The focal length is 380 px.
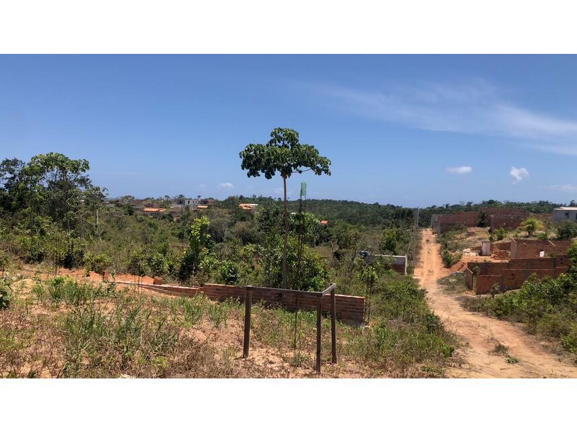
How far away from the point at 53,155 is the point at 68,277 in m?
8.10

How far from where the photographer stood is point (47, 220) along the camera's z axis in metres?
14.1

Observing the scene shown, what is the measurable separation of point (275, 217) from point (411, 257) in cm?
1812

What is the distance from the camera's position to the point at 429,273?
23.0 metres

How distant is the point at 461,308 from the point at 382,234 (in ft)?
54.7

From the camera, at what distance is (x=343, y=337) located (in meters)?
6.16

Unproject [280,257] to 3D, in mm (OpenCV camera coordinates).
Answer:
(-200, 1014, 9461)

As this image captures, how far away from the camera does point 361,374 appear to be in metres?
4.53

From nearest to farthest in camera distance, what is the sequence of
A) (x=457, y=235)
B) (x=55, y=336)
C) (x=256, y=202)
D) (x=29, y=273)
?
(x=55, y=336) → (x=29, y=273) → (x=457, y=235) → (x=256, y=202)

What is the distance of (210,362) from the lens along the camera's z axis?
162 inches

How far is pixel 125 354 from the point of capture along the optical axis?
155 inches

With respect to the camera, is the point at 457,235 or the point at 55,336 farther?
the point at 457,235

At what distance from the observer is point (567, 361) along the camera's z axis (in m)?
6.95

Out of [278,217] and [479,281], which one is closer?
[278,217]

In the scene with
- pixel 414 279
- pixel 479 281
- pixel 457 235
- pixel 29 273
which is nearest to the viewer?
pixel 29 273

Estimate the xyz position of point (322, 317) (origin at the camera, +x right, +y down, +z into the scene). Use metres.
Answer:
(0.68, 2.00, 7.61)

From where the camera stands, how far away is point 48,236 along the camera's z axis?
1191cm

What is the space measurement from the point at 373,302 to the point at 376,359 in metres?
5.56

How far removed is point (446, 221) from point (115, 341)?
140 feet

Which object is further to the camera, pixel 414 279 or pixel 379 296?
pixel 414 279

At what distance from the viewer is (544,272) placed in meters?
15.4

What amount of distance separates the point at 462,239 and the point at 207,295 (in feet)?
99.6

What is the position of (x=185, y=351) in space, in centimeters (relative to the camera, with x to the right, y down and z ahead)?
(-116, 152, 430)
